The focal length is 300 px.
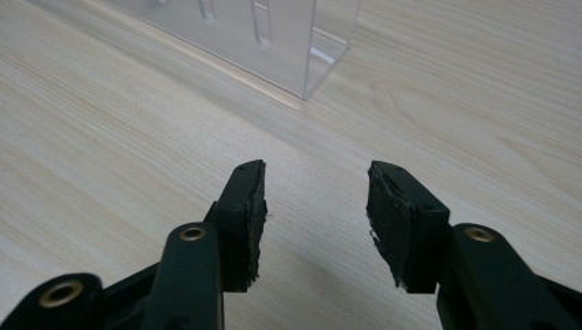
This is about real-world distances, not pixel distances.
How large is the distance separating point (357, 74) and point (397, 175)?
132 mm

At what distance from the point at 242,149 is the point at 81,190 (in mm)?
84

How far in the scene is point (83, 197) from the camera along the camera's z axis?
5.87 inches

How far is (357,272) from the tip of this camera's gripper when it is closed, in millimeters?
55

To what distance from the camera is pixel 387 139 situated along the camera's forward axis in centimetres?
17.6

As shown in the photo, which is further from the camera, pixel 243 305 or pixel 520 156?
pixel 520 156

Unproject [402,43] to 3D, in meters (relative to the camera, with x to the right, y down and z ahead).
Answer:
(0.084, -0.090, 0.221)

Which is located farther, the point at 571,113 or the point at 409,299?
the point at 571,113

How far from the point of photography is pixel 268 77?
0.191m

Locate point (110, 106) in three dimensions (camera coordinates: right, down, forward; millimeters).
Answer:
(-108, -35, 178)

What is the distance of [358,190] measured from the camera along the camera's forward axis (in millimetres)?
159

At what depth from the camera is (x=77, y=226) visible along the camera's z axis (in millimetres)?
142

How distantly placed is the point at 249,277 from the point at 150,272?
24 millimetres

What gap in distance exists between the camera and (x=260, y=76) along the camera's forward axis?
0.640 ft

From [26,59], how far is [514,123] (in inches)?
12.49

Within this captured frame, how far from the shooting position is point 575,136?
18.5 centimetres

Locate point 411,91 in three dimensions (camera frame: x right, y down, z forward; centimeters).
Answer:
(8.0, -4.8, 19.7)

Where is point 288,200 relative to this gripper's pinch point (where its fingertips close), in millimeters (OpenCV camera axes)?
(-10, 12, 42)

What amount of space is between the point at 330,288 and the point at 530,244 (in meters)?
0.105

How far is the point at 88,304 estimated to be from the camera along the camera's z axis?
52mm

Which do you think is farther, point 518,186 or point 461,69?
point 461,69

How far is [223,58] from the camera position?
0.202m

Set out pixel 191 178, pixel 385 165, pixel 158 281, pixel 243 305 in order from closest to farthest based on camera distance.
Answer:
1. pixel 158 281
2. pixel 385 165
3. pixel 243 305
4. pixel 191 178

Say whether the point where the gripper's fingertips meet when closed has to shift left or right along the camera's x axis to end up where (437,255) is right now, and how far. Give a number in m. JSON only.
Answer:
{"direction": "right", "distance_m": 0.027}

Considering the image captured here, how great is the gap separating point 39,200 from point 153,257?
0.222 ft

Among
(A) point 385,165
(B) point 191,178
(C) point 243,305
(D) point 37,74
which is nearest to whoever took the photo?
(A) point 385,165

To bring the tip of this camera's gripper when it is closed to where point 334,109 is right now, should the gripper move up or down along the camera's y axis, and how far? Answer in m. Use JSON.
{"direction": "up", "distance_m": 0.041}
